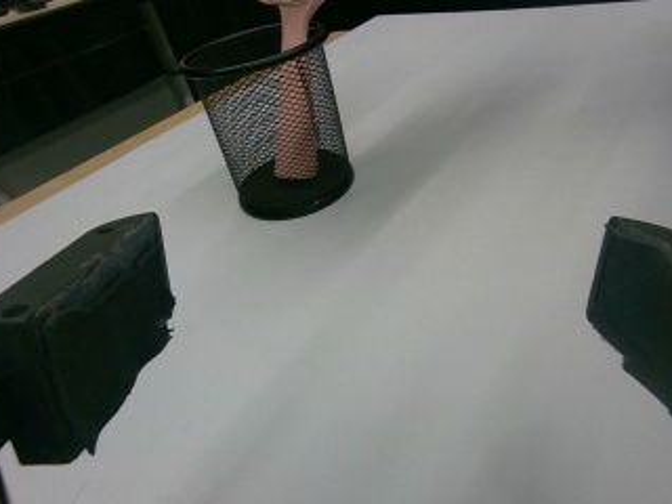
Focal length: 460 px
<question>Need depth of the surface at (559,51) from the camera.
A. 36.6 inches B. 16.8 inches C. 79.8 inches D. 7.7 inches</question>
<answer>B</answer>
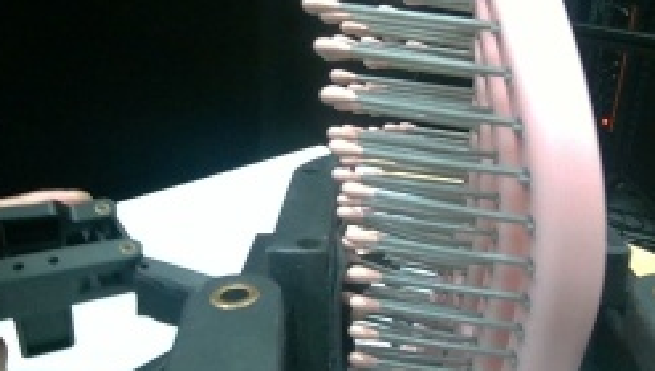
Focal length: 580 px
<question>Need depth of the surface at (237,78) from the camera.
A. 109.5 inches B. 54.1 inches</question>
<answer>B</answer>
